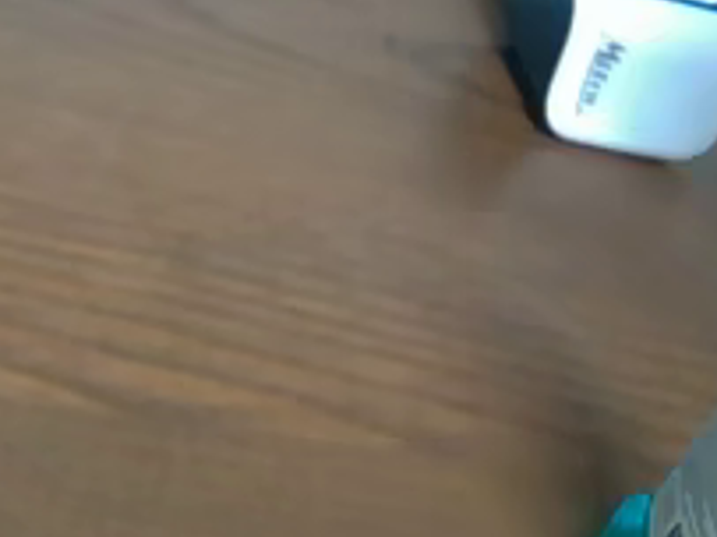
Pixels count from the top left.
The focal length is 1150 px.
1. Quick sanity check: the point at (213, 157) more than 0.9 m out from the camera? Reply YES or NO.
NO.
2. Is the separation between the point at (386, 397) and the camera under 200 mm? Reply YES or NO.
NO.
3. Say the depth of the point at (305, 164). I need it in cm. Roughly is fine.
About 43 cm.
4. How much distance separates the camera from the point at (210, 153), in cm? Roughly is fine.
About 41 cm.
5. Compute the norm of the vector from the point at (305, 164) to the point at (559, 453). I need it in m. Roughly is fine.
About 0.15 m.
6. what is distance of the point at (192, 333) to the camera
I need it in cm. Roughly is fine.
About 33 cm.
